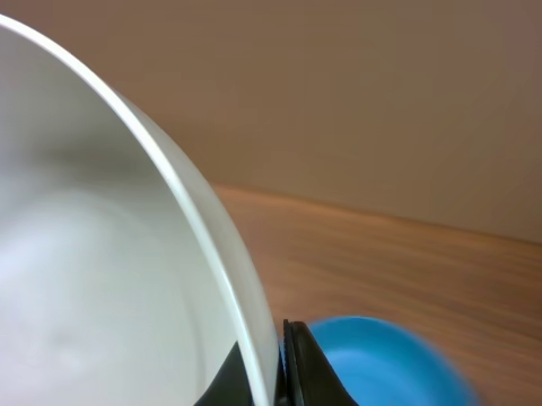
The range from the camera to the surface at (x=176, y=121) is 466 mm.
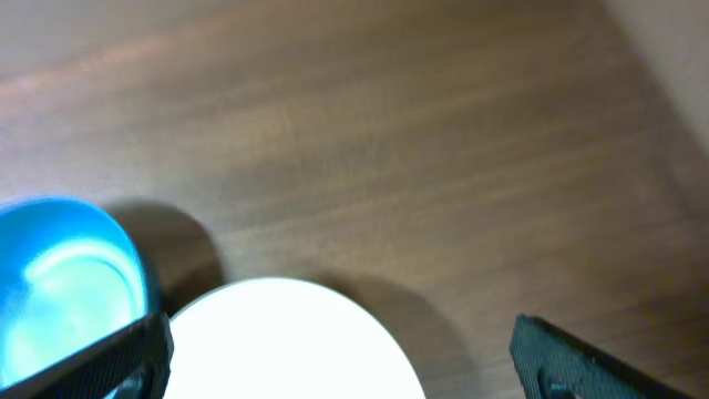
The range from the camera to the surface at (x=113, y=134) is 350 mm.
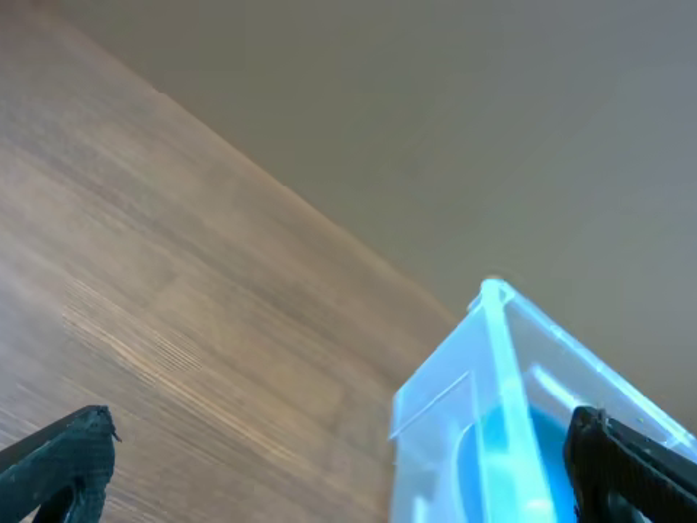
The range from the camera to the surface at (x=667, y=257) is 593 mm.
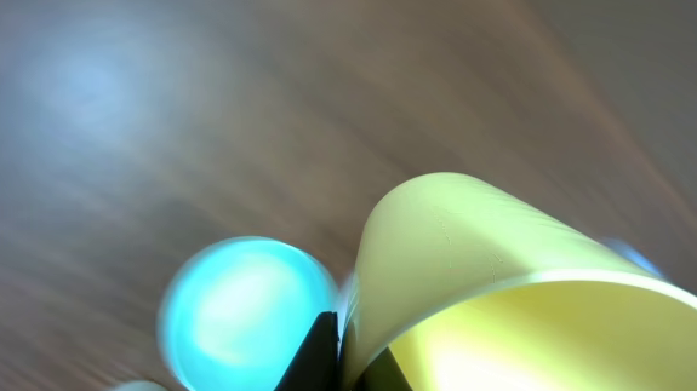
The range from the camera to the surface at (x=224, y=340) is 317 mm.
